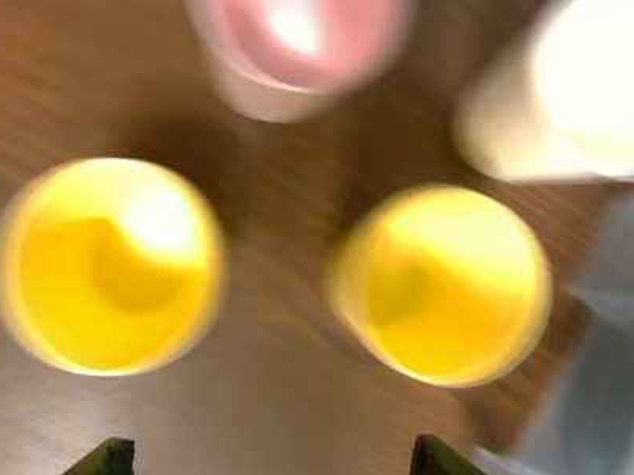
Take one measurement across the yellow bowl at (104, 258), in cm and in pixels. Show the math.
Actual size ≈ 7.8 cm
Edge pixels: (106, 160), (106, 374)
Apparent size = 374 − 160 = 214 px
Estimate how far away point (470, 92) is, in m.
0.28
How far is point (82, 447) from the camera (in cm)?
26.6
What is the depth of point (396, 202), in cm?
28.3
